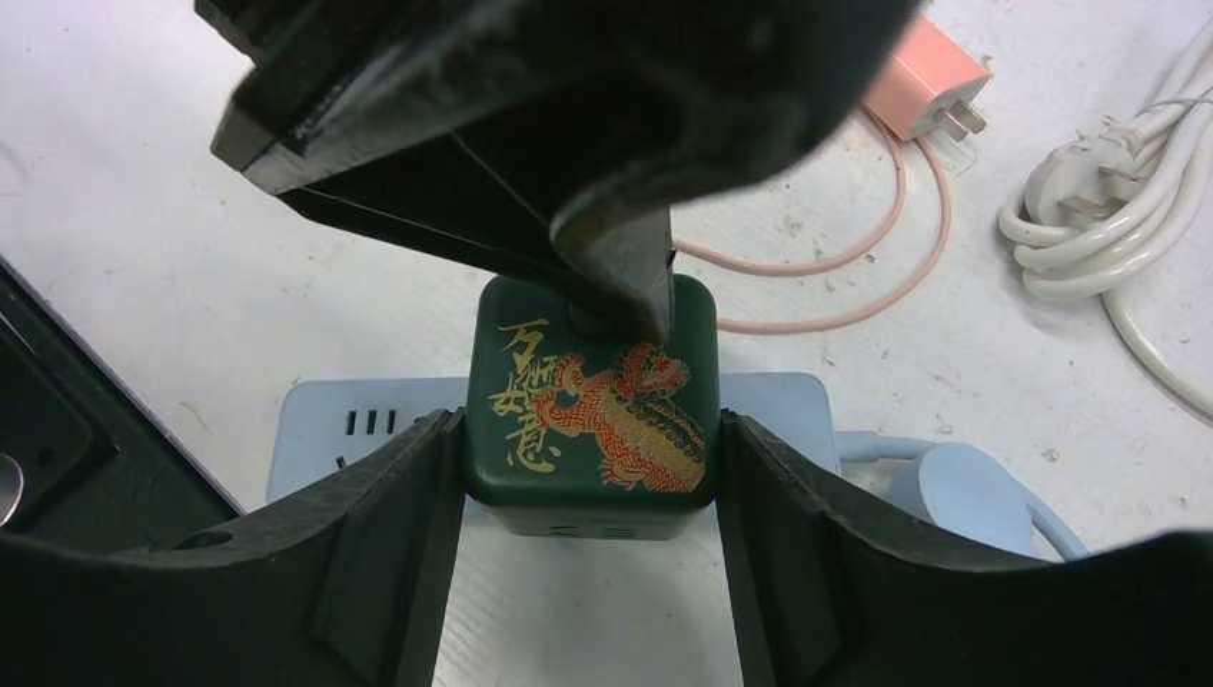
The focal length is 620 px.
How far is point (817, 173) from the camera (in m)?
0.263
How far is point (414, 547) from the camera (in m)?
0.104
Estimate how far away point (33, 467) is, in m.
0.208
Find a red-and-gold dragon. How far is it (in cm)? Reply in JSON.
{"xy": [650, 440], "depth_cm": 12.9}
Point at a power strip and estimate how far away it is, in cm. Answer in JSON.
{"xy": [342, 415], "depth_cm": 19.4}
